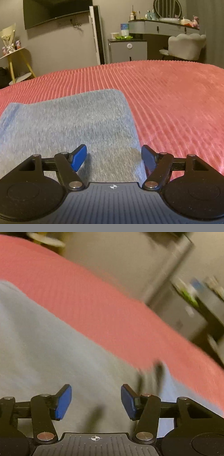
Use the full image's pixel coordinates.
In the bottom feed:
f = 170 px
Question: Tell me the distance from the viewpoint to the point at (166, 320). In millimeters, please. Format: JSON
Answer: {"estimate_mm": 1435}

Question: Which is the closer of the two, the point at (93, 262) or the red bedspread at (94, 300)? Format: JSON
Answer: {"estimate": "red bedspread at (94, 300)"}

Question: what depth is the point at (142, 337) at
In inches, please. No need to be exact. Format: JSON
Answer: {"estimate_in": 16}

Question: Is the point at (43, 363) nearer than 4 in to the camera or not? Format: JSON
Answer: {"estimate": false}

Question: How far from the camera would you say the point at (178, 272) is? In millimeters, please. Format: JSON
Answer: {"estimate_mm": 1529}

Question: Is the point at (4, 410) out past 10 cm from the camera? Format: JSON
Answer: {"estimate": false}

